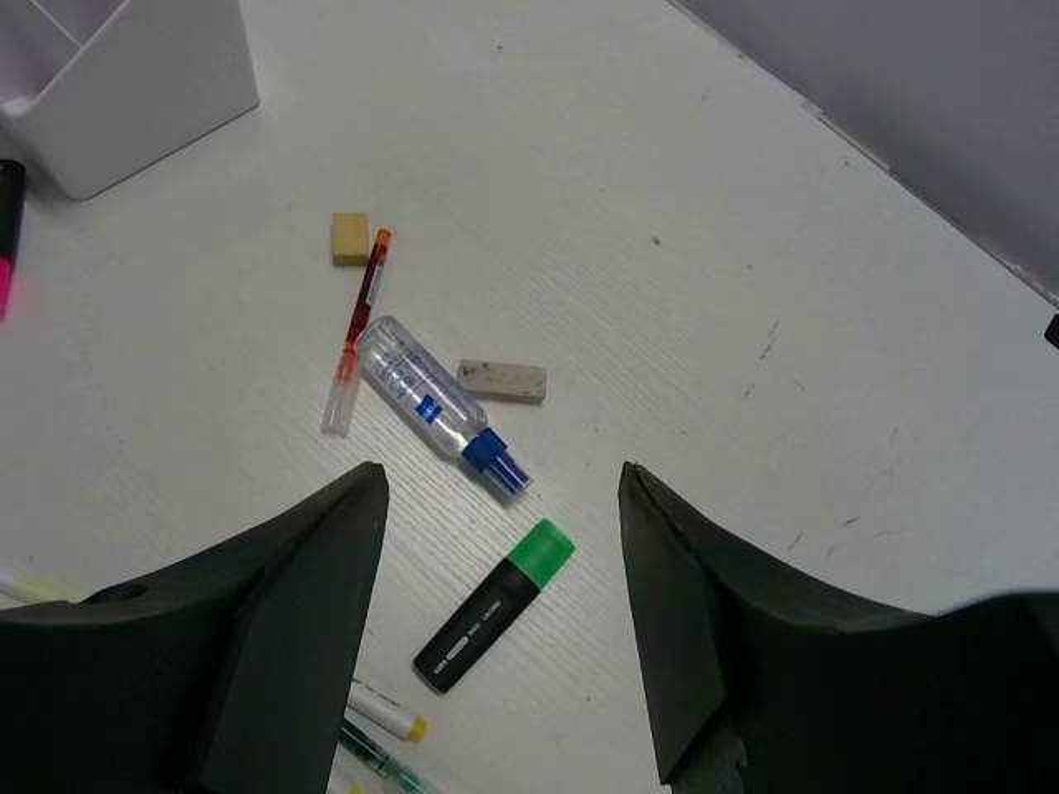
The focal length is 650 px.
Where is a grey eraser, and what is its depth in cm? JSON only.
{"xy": [487, 379], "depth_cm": 39.8}
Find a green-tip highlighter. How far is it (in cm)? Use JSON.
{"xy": [527, 569], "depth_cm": 35.4}
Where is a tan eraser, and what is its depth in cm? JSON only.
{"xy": [351, 247], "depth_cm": 41.3}
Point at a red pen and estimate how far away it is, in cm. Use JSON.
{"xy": [340, 401], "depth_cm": 38.0}
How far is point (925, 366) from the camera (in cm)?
47.7
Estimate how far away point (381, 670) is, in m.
0.336
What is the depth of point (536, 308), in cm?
43.4
